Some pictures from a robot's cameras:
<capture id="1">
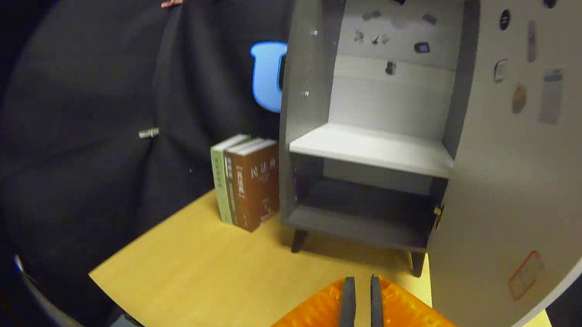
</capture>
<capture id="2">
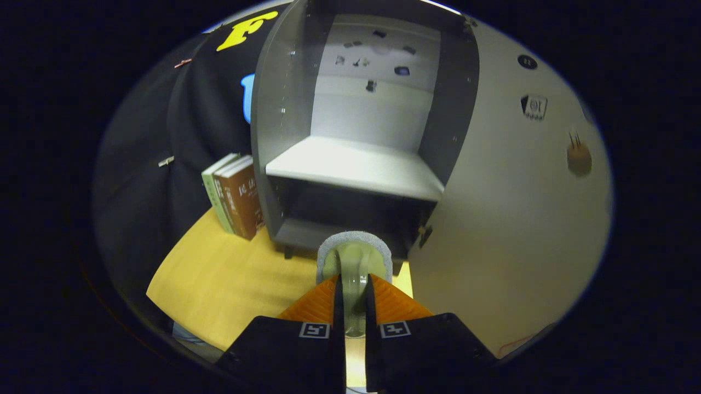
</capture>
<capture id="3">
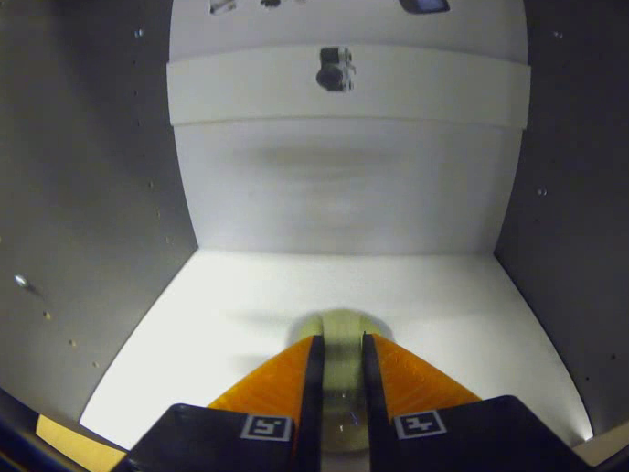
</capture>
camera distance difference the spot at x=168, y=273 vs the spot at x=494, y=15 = 13.4 cm.
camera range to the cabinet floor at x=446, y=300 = 24.0 cm.
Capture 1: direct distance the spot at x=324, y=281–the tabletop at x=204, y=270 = 29.1 cm.
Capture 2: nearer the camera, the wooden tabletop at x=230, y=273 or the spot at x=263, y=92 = The spot at x=263, y=92.
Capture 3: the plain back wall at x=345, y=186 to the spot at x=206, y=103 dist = 15.1 cm.
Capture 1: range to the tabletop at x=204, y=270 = 54.5 cm.
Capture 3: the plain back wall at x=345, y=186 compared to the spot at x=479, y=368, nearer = The spot at x=479, y=368.
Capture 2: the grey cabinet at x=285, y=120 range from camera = 31.9 cm.
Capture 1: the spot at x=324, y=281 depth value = 50.3 cm.
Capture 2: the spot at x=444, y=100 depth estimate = 30.7 cm.
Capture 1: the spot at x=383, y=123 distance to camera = 66.8 cm.
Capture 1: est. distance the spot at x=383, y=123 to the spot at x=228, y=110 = 56.6 cm.
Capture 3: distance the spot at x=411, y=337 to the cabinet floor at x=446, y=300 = 5.7 cm.
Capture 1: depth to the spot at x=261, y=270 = 54.6 cm.
